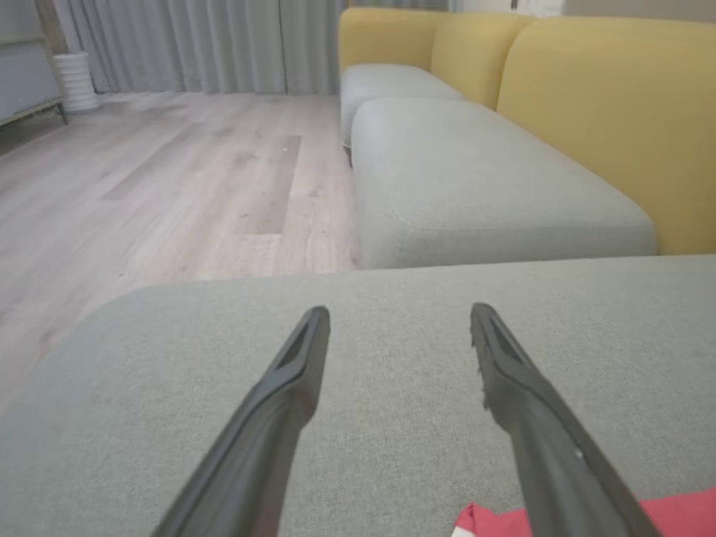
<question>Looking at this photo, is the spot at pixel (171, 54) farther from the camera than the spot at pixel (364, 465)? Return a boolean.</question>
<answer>True</answer>
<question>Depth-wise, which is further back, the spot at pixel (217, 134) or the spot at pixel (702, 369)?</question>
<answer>The spot at pixel (217, 134)</answer>
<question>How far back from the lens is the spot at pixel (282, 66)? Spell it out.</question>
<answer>Three hundred thirty-seven centimetres</answer>
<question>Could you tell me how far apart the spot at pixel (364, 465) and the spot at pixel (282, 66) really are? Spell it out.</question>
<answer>Three hundred seventy-two centimetres</answer>
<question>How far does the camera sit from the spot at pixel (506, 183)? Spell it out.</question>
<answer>Seventy-three centimetres</answer>
